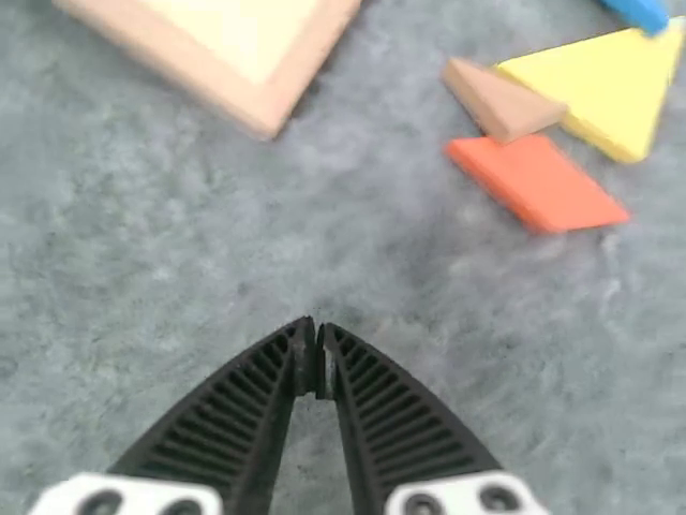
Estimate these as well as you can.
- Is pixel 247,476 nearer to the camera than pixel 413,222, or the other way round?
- pixel 247,476
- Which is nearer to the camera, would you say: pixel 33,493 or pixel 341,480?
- pixel 33,493
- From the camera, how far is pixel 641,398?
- about 18.1 centimetres
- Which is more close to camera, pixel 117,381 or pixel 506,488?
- pixel 506,488
